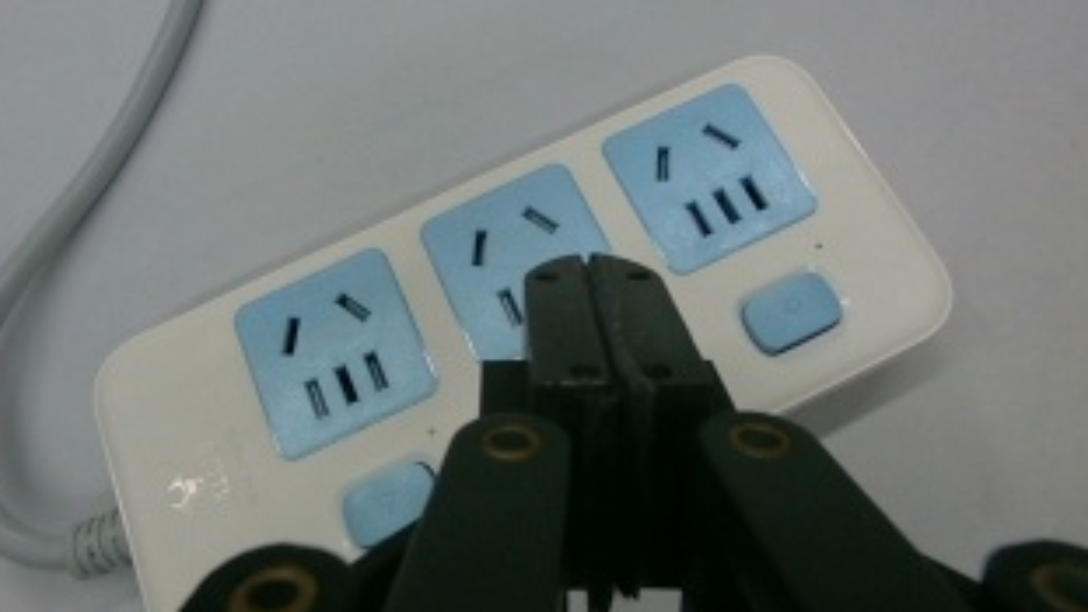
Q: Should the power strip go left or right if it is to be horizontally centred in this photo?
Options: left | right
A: right
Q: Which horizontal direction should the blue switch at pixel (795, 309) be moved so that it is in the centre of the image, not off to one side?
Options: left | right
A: left
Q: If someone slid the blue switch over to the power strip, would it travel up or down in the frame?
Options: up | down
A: down
